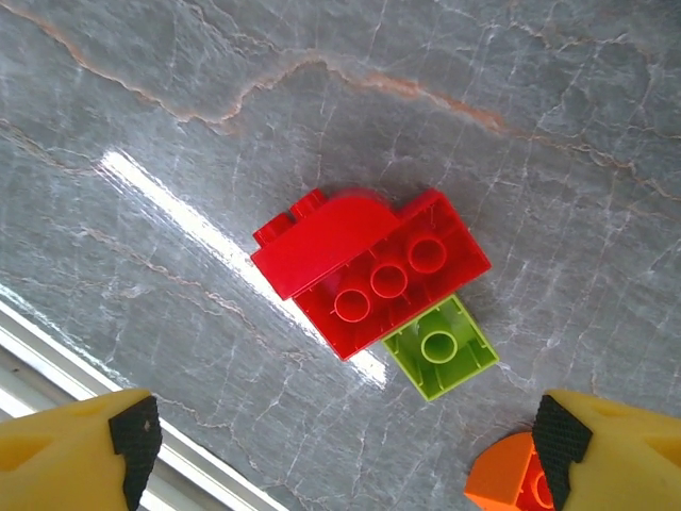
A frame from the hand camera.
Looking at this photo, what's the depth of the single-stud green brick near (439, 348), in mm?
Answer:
Approx. 156 mm.
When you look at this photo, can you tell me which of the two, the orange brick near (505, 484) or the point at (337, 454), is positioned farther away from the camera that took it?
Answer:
The point at (337, 454).
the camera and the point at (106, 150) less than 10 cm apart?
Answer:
No.
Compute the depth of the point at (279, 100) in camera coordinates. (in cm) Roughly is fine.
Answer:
Approx. 15 cm.
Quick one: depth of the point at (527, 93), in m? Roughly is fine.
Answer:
Approx. 0.15 m.
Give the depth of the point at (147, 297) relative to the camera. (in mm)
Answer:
Approx. 178 mm.
